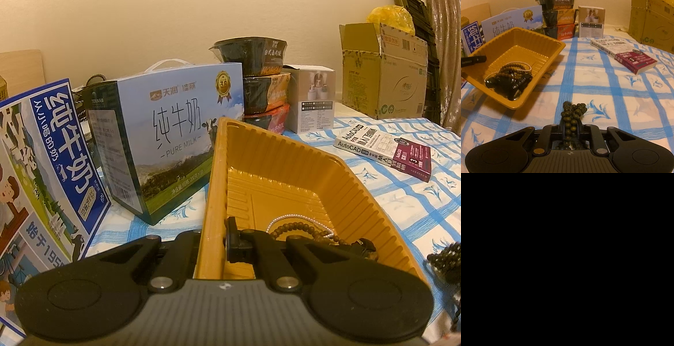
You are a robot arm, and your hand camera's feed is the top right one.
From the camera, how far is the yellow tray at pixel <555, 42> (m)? 0.332 m
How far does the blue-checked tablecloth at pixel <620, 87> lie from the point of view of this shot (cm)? 24.4 cm
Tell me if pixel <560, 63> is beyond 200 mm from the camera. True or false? true
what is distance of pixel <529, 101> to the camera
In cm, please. 22.0 cm
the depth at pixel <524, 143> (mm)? 61 mm
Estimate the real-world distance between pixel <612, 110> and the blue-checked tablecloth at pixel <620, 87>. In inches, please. 3.2 in
